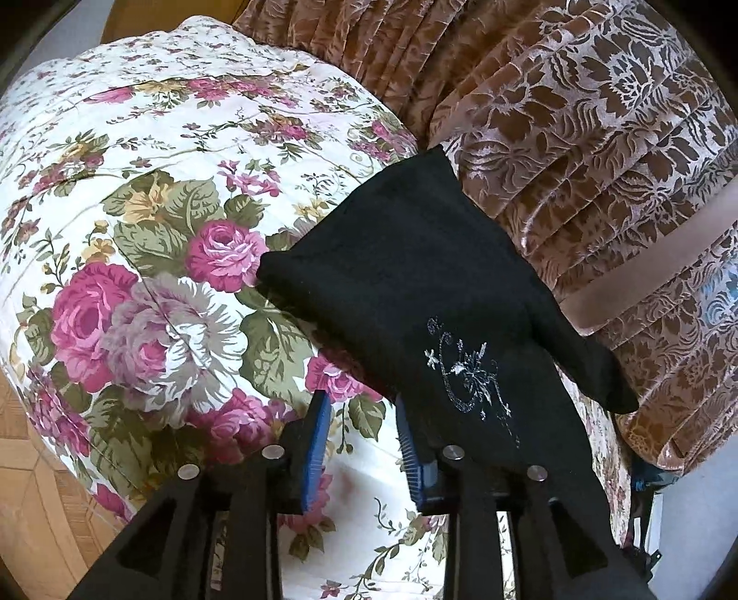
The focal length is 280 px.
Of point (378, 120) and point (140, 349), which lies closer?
point (140, 349)

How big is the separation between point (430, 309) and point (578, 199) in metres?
0.45

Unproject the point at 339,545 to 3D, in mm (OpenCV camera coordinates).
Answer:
(-12, 114, 111)

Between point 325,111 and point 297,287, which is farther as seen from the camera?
point 325,111

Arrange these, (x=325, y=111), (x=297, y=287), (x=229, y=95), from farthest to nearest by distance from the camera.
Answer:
(x=325, y=111) → (x=229, y=95) → (x=297, y=287)

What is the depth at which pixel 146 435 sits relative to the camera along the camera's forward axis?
3.53 inches

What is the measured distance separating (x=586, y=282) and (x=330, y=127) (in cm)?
60.2

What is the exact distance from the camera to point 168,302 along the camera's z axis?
0.387 ft

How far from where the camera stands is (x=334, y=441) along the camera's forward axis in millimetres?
139

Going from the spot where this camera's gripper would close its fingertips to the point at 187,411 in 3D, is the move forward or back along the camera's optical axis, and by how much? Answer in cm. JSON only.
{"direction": "back", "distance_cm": 2.5}

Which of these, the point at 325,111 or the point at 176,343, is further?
the point at 325,111

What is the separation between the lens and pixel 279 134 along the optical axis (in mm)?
246

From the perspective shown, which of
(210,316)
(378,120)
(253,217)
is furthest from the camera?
(378,120)

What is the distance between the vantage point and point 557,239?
47.3 cm

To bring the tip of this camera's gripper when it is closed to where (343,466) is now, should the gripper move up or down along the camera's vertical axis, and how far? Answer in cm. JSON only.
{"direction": "down", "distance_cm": 4.1}

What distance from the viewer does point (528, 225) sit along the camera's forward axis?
19.09 inches

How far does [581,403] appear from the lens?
0.43 m

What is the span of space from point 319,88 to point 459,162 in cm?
27.3

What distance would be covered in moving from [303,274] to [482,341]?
17.5 centimetres

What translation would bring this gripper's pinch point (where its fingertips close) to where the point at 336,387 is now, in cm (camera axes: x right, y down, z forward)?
(-1.5, 0.3, 2.5)

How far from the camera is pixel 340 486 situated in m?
0.13

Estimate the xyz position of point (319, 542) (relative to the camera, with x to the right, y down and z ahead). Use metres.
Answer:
(-0.021, 0.109, 0.108)

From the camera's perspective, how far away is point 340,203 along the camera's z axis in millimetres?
238

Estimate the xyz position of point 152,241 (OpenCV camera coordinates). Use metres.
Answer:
(-0.118, -0.044, 0.122)

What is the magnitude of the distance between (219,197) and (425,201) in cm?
22.8

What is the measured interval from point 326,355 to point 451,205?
0.907 feet

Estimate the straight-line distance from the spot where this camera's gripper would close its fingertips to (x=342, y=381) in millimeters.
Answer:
31
